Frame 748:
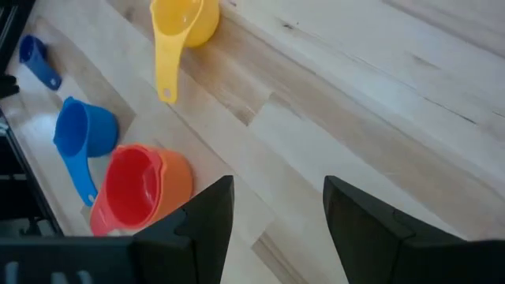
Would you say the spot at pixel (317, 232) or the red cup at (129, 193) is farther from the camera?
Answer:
Of the spot at pixel (317, 232) and the red cup at (129, 193), the more distant from the viewpoint is the red cup at (129, 193).
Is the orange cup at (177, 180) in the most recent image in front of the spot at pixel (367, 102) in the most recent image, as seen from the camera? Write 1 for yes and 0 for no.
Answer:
0
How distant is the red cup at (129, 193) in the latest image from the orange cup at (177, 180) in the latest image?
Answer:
Taking depth into account, the orange cup at (177, 180) in the latest image and the red cup at (129, 193) in the latest image are 2.7 in apart.
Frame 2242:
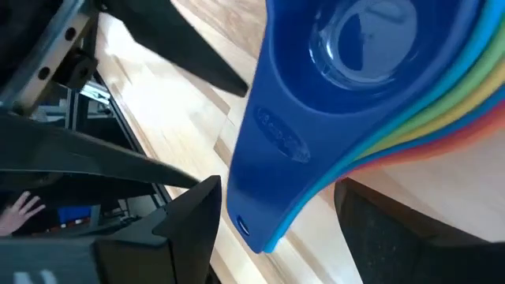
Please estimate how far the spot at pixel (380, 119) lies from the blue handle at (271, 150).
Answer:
The direct distance between the spot at pixel (380, 119) and the blue handle at (271, 150) works out to 1.5 in.
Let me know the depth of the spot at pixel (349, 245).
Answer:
Relative to the camera, the spot at pixel (349, 245) sits at a depth of 3.6 in.
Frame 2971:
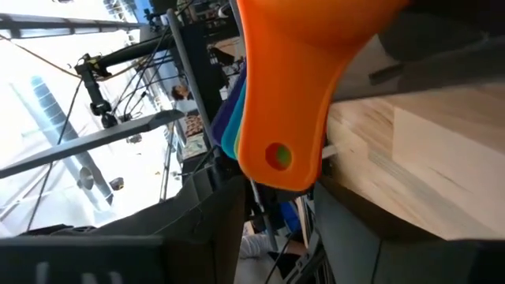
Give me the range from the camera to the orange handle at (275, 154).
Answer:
The z-distance from the camera to the orange handle at (275, 154) is 3.6 in.
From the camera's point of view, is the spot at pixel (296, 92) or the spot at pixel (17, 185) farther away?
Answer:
Depth comparison of the spot at pixel (17, 185) and the spot at pixel (296, 92): the farther is the spot at pixel (17, 185).
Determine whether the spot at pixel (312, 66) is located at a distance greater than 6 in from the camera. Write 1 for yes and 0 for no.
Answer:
0
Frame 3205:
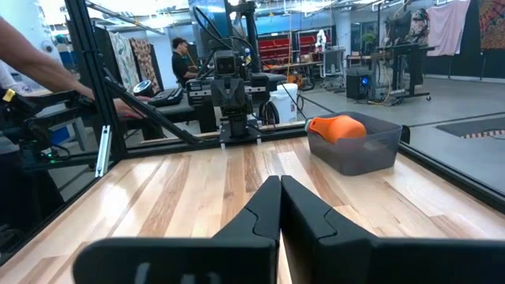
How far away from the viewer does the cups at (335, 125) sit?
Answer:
In this image, the depth of the cups at (335, 125) is roughly 22.8 in.
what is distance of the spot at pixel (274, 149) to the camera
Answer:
The spot at pixel (274, 149) appears at a camera distance of 27.6 in.
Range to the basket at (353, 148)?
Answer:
Along the camera's viewing axis, the basket at (353, 148) is 19.7 in out.
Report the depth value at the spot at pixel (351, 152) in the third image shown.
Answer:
The spot at pixel (351, 152) in the third image shown is at a depth of 9.7 in.
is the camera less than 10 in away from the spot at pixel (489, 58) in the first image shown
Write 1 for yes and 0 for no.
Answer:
1
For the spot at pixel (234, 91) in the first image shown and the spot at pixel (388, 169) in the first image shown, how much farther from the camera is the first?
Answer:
The front-to-back separation from the spot at pixel (388, 169) in the first image shown back to the spot at pixel (234, 91) in the first image shown is 2.9 in.
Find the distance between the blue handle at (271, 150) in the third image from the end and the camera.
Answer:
Relative to the camera, the blue handle at (271, 150) in the third image from the end sits at a depth of 3.7 in.
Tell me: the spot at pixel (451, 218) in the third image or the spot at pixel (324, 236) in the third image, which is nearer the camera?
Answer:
Of the spot at pixel (451, 218) in the third image and the spot at pixel (324, 236) in the third image, the shallower in depth is the spot at pixel (324, 236) in the third image.
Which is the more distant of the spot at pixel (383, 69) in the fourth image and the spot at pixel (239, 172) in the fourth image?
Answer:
Measured from the camera, the farther of the spot at pixel (383, 69) in the fourth image and the spot at pixel (239, 172) in the fourth image is the spot at pixel (383, 69) in the fourth image.
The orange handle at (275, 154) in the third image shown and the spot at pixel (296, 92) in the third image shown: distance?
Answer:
Going straight from the orange handle at (275, 154) in the third image shown to the spot at pixel (296, 92) in the third image shown covers 0.9 in.
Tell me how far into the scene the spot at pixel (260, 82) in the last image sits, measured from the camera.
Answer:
The spot at pixel (260, 82) in the last image sits 23.6 in from the camera.
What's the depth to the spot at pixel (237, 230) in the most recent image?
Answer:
The estimated depth of the spot at pixel (237, 230) in the most recent image from the camera is 2.5 in.
